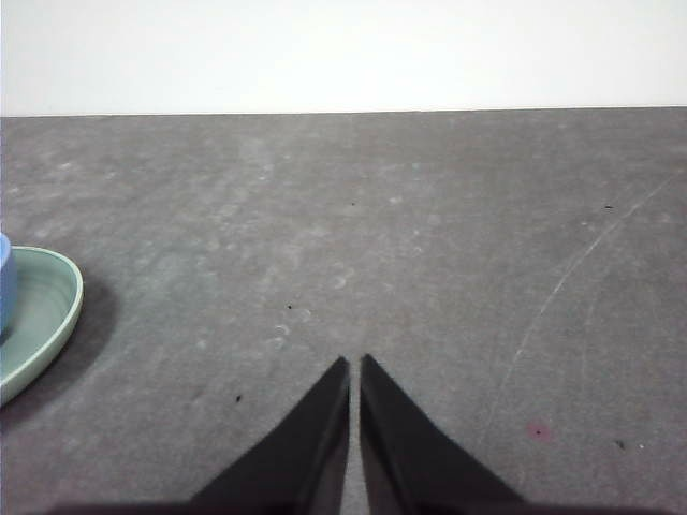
Q: Identify whichever of pixel 439,276 and pixel 385,483 lies farther from the camera.
A. pixel 385,483
B. pixel 439,276
A: B
Q: How far are pixel 150,32 and pixel 439,276 from each other?
A. 100.4 cm
B. 175.4 cm
C. 57.5 cm
D. 306.4 cm
A: C
Q: How far is pixel 555,72 beyond pixel 313,287 as seen from the camera?
A. 13.8 cm
B. 3.1 cm
C. 6.5 cm
D. 29.0 cm
A: D
Q: Along the viewing direction, how far away is pixel 116,57?
A. 70.5 cm
B. 34.5 cm
A: A
Q: How far does pixel 150,32 lie from the point of view of this shot?
A. 68.0 cm
B. 7.7 cm
C. 15.9 cm
D. 32.9 cm
A: A
